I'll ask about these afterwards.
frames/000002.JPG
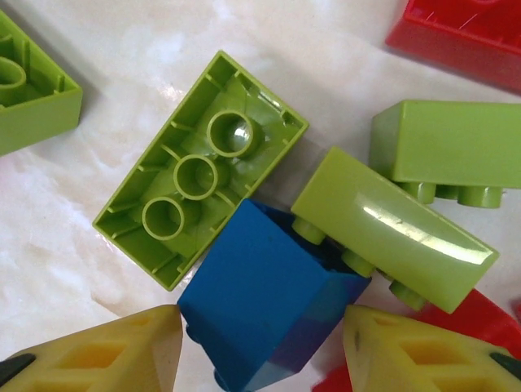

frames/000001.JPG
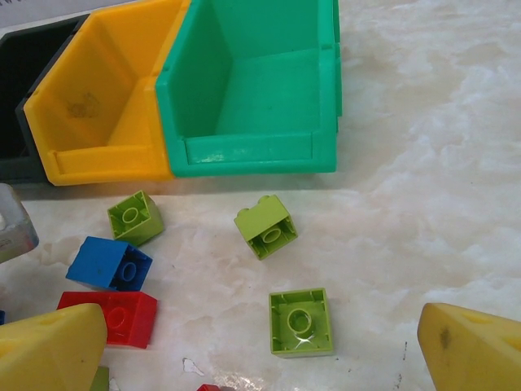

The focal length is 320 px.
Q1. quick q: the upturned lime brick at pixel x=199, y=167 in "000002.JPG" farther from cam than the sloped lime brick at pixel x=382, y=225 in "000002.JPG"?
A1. yes

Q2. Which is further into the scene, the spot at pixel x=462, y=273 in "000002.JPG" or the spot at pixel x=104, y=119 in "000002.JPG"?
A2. the spot at pixel x=104, y=119 in "000002.JPG"

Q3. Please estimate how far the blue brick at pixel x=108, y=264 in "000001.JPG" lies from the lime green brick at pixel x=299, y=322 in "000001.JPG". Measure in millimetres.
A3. 130mm

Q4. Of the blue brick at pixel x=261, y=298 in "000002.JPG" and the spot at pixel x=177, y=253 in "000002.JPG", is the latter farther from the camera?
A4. yes

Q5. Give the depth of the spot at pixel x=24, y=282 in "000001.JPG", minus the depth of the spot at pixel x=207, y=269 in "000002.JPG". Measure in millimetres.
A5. 175mm

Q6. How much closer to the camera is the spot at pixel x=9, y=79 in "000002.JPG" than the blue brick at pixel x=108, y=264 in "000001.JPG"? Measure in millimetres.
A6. 114mm

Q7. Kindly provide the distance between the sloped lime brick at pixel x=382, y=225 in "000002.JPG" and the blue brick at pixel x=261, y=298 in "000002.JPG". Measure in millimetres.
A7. 35mm

